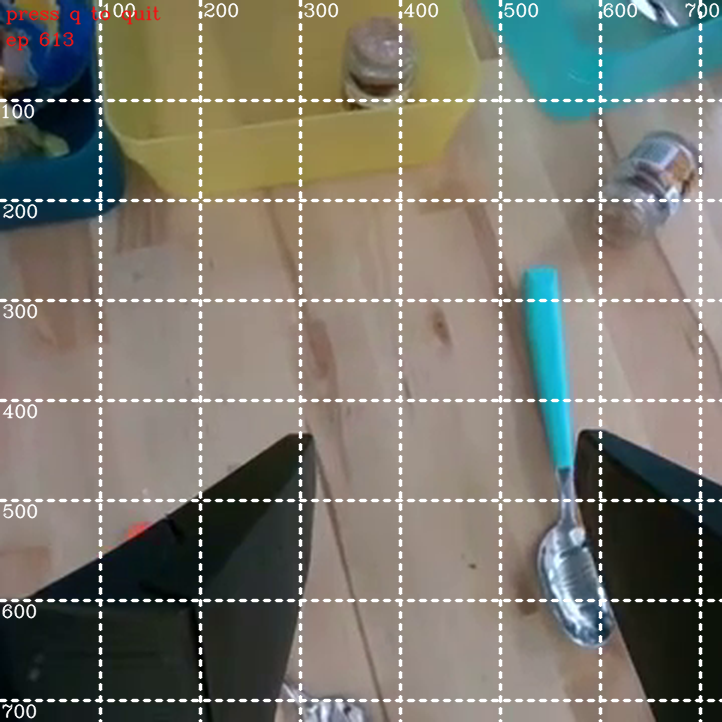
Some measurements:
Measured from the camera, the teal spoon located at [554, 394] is 343 mm away.
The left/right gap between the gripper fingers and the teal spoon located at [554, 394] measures 71 mm to the right.
